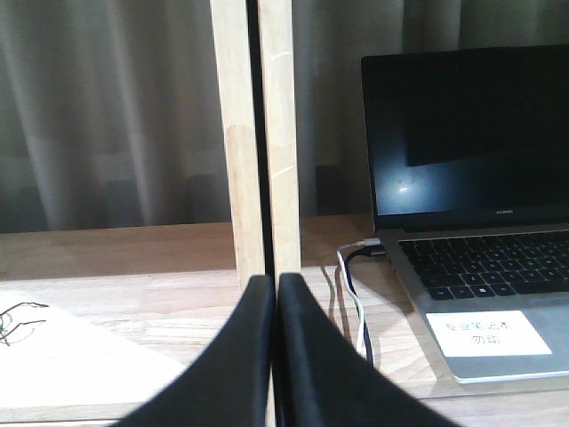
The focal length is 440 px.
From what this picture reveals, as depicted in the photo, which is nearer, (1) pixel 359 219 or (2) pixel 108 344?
(2) pixel 108 344

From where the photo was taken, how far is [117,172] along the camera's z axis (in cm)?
64.7

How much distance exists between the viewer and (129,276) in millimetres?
463

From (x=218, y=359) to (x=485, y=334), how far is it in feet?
1.113

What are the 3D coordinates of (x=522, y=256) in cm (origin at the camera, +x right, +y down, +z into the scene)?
(25.7, 6.4, 45.4)

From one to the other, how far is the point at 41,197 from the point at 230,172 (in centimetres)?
51.8

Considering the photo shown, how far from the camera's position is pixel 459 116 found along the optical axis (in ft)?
1.720

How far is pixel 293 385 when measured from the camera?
0.267 feet

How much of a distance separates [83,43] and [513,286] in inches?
22.76

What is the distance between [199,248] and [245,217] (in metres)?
0.269

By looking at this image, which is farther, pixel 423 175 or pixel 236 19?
pixel 423 175

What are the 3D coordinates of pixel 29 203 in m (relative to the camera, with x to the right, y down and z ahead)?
(-0.368, 0.013, 0.662)

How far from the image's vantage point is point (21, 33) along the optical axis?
22.34 inches

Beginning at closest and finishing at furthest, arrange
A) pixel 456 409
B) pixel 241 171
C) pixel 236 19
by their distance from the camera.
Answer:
pixel 236 19
pixel 241 171
pixel 456 409

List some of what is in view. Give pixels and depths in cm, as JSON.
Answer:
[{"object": "grey curtain", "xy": [108, 116], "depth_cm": 61.6}]

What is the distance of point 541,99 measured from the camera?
0.526 metres

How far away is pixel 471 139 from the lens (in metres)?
0.522

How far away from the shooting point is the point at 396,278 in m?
0.448
